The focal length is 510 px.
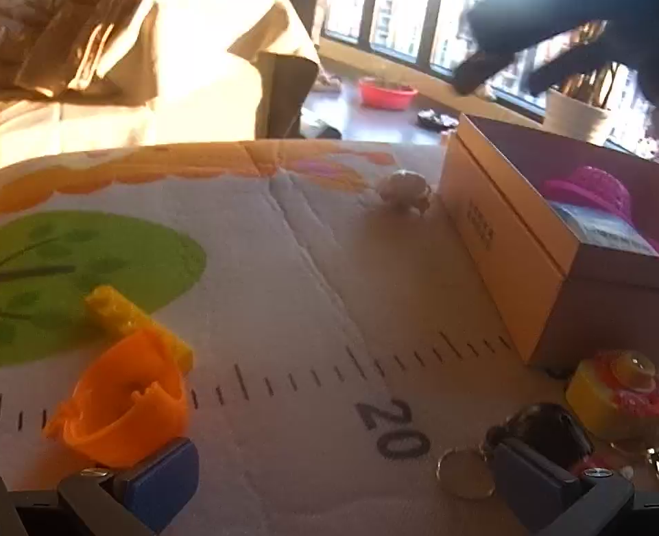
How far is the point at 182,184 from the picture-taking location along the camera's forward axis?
1.133ft

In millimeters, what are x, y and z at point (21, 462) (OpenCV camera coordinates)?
(-110, 66, 148)

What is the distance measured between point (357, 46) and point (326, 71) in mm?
371

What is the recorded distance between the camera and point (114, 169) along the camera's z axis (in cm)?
35.8

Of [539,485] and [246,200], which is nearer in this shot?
[539,485]

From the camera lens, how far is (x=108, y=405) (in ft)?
0.520

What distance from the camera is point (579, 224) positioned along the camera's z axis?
27.6cm

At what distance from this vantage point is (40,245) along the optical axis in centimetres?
26.5

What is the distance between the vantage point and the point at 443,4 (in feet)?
9.547

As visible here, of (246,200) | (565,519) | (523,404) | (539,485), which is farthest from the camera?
(246,200)

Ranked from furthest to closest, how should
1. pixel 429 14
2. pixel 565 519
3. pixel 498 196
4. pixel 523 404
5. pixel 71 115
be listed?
1. pixel 429 14
2. pixel 71 115
3. pixel 498 196
4. pixel 523 404
5. pixel 565 519

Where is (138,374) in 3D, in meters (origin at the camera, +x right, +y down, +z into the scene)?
(-0.067, 0.036, 0.168)

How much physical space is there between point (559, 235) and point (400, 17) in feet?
11.502

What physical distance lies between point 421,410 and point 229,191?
212mm

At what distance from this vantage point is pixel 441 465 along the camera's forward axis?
17.7 cm

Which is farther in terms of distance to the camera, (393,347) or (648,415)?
(393,347)

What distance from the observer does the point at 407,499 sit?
0.536ft

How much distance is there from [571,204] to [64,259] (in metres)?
0.310

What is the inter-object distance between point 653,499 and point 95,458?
0.152 metres

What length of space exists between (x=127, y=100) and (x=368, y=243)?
2.232 ft

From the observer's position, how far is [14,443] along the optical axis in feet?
0.507

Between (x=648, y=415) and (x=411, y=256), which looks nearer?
(x=648, y=415)

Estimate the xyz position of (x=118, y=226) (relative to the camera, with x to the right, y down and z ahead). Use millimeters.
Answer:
(-126, -27, 291)
